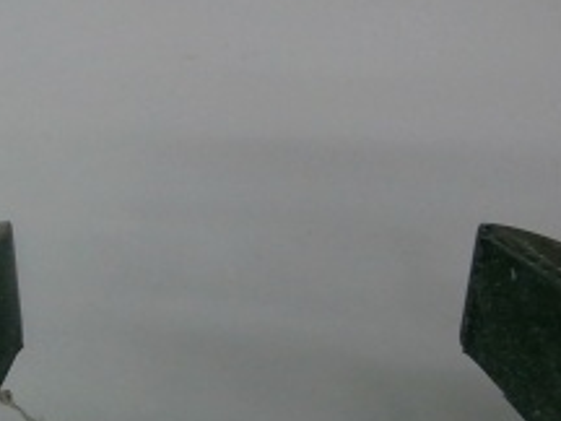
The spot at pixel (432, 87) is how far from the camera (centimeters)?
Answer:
17.7 cm
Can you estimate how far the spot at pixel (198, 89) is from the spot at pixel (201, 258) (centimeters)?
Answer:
6.1 cm
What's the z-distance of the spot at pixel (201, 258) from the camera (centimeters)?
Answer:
14.6 cm
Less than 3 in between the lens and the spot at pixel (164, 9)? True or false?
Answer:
false
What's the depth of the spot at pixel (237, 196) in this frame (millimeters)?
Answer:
157 mm
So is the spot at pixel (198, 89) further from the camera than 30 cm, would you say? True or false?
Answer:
false
